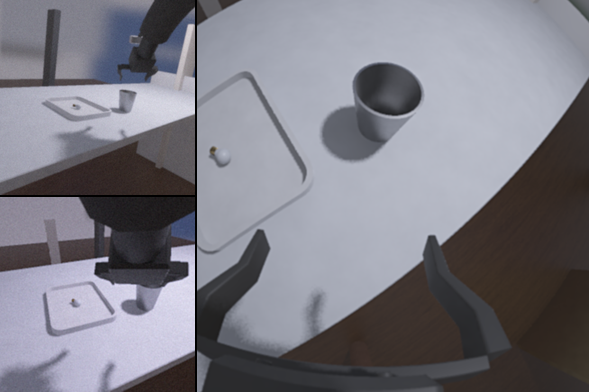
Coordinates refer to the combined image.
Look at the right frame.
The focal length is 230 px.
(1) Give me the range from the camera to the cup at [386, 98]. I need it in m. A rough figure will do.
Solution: 0.29 meters
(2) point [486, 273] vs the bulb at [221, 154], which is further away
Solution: point [486, 273]
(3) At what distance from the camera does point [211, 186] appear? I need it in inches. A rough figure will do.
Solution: 9 inches
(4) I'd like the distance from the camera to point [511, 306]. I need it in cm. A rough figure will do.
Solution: 116 centimeters
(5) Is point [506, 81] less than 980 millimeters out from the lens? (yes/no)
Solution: yes
